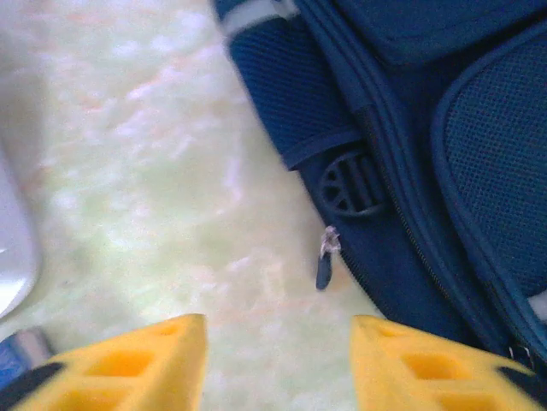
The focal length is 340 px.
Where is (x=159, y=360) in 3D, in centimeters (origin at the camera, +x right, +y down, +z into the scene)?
(-2.2, 3.1, 6.6)

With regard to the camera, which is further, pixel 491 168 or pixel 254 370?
pixel 254 370

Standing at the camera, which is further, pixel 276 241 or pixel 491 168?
pixel 276 241

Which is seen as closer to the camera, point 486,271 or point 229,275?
point 486,271

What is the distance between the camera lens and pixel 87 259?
0.21 metres

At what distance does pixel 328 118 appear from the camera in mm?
164

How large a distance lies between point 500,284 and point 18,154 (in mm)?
283

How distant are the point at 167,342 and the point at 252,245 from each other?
0.423 ft

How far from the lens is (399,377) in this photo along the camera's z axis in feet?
0.20

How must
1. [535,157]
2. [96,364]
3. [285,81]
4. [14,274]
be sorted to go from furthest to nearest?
1. [14,274]
2. [285,81]
3. [535,157]
4. [96,364]

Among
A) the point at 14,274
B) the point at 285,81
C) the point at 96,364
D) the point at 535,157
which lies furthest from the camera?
the point at 14,274

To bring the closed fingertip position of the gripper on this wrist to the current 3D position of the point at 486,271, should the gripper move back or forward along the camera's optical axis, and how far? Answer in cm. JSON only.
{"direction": "forward", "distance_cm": 3.9}

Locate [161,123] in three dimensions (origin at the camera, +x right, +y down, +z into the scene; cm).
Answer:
(-7.1, -5.1, 21.1)

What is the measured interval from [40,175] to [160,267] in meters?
0.10

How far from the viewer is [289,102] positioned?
0.17 meters

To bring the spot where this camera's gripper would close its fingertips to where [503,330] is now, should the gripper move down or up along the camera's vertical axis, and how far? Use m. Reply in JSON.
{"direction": "down", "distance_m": 0.024}

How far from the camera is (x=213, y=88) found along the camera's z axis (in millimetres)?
208

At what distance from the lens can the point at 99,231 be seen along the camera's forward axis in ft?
0.70

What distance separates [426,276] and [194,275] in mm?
130

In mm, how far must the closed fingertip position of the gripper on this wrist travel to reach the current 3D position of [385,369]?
36

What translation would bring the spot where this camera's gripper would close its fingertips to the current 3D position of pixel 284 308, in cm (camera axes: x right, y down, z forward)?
(0.5, 3.1, 10.2)

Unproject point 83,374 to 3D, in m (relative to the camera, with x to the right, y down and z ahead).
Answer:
(-0.035, 0.031, 0.061)

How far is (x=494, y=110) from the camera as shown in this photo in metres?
0.14

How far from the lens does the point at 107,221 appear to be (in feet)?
0.70

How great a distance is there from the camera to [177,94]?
0.21 m

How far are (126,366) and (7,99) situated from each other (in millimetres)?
237

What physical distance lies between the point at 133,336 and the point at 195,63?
17.9cm
